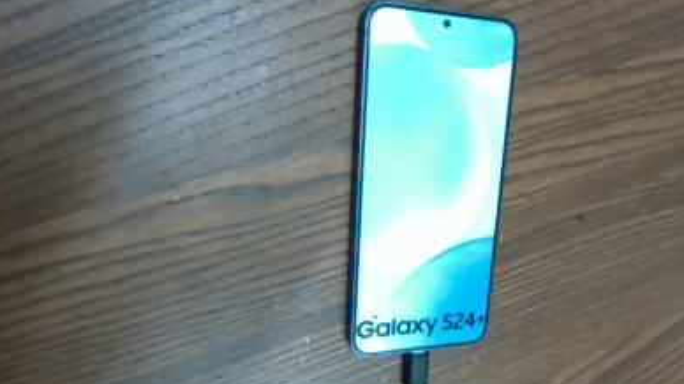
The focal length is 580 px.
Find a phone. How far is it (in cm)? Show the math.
Pixel: (438, 53)
Opposite edges: (423, 349), (440, 9)
Span in pixels = sqrt((440 - 423)^2 + (349 - 9)^2) = 340 px
Physical span: about 15.7 cm
Depth = focal length * physical span / span in pixels = 580 * 15.7 / 340 = 26.8 cm
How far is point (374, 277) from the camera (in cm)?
26.8
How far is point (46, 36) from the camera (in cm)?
20.0
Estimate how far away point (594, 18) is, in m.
0.286
